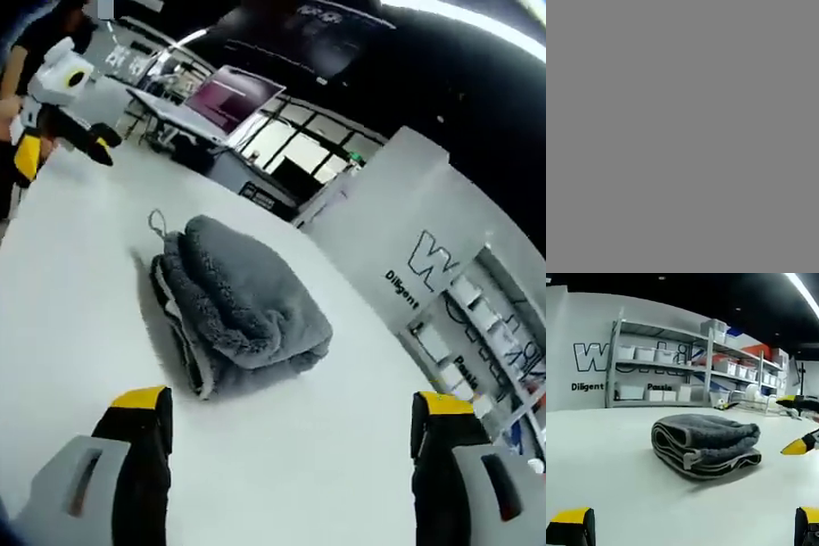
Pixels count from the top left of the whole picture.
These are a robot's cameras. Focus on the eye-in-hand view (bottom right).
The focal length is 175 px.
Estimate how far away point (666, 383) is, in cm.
306.2
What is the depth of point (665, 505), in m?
0.199
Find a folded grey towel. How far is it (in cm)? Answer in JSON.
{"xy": [705, 445], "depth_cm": 25.9}
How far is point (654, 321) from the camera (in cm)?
259.3
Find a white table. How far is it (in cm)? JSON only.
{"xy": [550, 476], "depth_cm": 20.7}
